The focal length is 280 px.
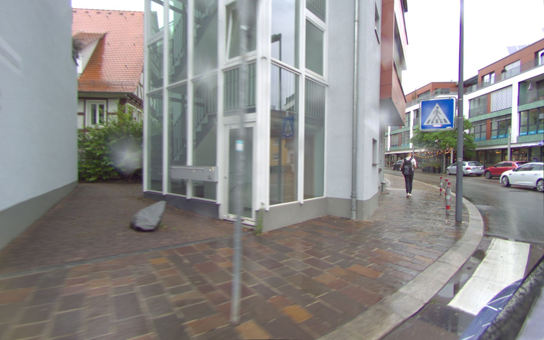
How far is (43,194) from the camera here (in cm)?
616

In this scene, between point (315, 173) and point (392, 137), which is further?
point (392, 137)

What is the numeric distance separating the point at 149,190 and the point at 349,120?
20.4 ft

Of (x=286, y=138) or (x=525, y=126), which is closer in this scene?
(x=286, y=138)

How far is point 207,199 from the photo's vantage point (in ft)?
22.2

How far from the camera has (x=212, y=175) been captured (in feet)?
20.9

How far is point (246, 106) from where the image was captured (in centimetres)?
254

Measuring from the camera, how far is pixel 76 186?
10.5 metres

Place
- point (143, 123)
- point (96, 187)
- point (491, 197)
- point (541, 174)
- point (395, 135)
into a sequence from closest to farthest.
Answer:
point (143, 123)
point (96, 187)
point (491, 197)
point (541, 174)
point (395, 135)

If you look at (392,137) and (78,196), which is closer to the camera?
(78,196)

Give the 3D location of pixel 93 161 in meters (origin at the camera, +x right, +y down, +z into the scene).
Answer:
(-7.62, -0.21, 12.23)

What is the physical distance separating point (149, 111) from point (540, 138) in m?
32.8

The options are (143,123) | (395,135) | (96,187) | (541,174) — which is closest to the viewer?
(143,123)

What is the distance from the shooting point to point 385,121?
44.0 ft

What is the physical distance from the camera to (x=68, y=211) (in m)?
6.63

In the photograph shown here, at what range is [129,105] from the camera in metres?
13.0

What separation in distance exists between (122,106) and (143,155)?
716 centimetres

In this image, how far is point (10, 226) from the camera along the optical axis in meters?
4.41

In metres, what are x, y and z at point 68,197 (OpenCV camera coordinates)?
(-5.94, 0.88, 8.38)

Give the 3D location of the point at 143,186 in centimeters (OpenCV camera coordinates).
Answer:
(-389, 59, 874)

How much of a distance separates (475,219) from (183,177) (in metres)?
7.56

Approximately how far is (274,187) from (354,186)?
2779 millimetres

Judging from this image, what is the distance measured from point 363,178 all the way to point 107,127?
1109 cm
